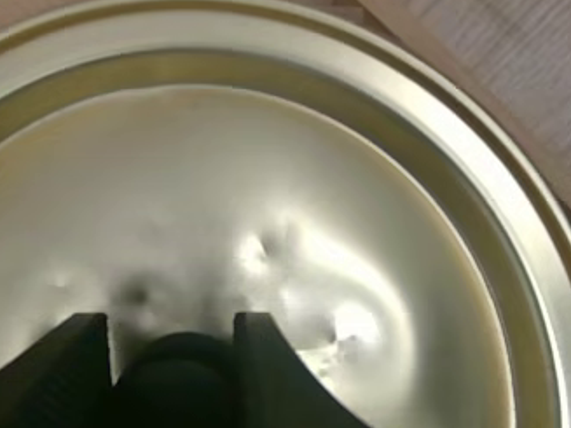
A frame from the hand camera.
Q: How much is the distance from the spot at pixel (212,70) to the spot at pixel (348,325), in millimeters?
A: Approximately 59 mm.
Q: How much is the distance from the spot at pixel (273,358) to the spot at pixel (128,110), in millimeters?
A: Approximately 66 mm.
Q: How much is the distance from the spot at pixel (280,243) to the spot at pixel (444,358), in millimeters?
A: Approximately 40 mm.
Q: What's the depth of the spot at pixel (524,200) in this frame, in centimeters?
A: Approximately 14.1 cm.
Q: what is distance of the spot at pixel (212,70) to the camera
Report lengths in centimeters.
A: Approximately 14.1 cm.
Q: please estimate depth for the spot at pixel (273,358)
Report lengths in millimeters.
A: Approximately 102 mm.
